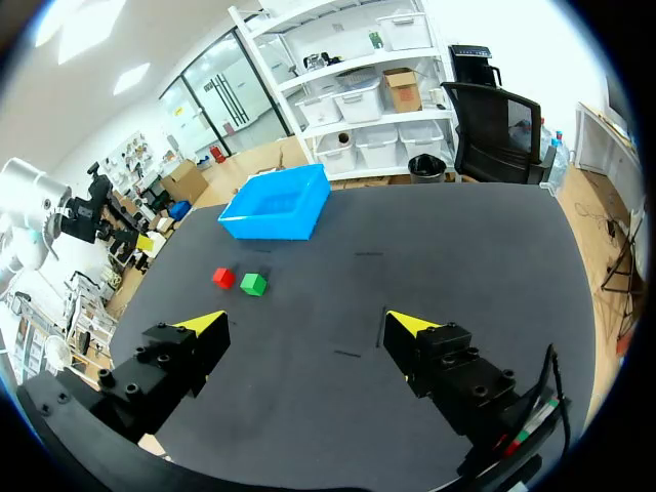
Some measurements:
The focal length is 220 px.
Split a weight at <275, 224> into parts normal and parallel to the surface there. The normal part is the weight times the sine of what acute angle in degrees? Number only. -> 2
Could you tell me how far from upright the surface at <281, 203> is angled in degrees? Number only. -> 86
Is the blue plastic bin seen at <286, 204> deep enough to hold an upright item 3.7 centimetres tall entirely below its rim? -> yes
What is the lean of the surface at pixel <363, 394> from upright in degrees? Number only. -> 90
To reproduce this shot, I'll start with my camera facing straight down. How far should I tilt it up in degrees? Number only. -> 45
